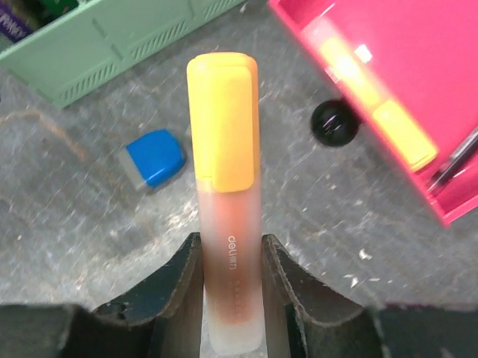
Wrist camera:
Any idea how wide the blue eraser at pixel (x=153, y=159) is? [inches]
About 2.1 in, judging by the image.

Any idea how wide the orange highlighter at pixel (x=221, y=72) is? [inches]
About 0.9 in, judging by the image.

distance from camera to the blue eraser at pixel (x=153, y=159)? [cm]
Maybe 31.9 cm.

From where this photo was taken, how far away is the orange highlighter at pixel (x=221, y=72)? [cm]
About 11.0 cm from the camera.

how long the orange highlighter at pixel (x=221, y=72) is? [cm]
around 11.5 cm

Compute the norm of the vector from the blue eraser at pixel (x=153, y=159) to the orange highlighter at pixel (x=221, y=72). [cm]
Best guess: 22.0 cm.

